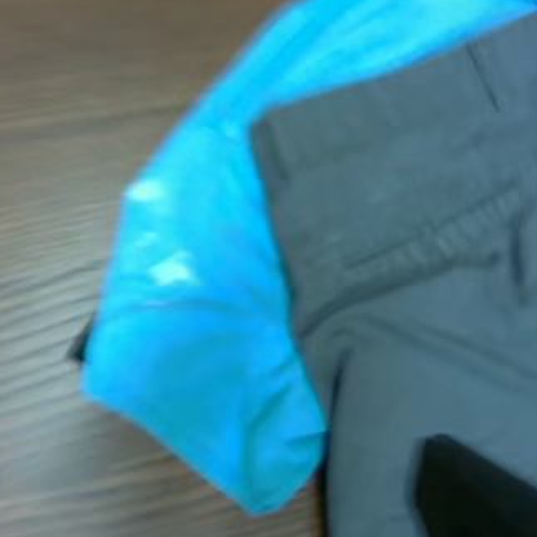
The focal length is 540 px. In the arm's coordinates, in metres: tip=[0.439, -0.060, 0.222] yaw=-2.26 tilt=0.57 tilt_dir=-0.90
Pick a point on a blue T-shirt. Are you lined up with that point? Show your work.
Blue T-shirt: at (193, 363)
Going straight down, the gripper lands at: (147, 371)
Offset right in the image ≈ 0.027 m
Offset up in the image ≈ 0.004 m
Image right, in the arm's axes = (cos(yaw), sin(yaw)) = (cos(-2.26), sin(-2.26)) = (-0.636, -0.772)
Image up, in the arm's axes = (-sin(yaw), cos(yaw)) = (0.772, -0.636)
Move = offset right × image right + offset up × image up = 0.027 × (-0.636, -0.772) + 0.004 × (0.772, -0.636) = (-0.014, -0.023) m
New position = tip + move = (0.439, -0.060) + (-0.014, -0.023) = (0.425, -0.083) m
Distance to move = √((-0.014)² + (-0.023)²) = 0.027 m
Lined up (within 0.02 m)? 0.027 ≥ 0.02, so no
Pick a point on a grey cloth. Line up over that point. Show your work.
Grey cloth: at (507, 265)
Going straight down, the gripper lands at: (147, 371)
Offset right in the image ≈ 0.208 m
Offset up in the image ≈ 0.062 m
Image right, in the arm's axes = (cos(yaw), sin(yaw)) = (cos(-2.26), sin(-2.26)) = (-0.636, -0.772)
Image up, in the arm's axes = (-sin(yaw), cos(yaw)) = (0.772, -0.636)
Move = offset right × image right + offset up × image up = 0.208 × (-0.636, -0.772) + 0.062 × (0.772, -0.636) = (-0.084, -0.200) m
New position = tip + move = (0.439, -0.060) + (-0.084, -0.200) = (0.355, -0.260) m
Distance to move = √((-0.084)² + (-0.200)²) = 0.217 m
Lined up to begin with (within 0.02 m)? 0.217 ≥ 0.02, so no
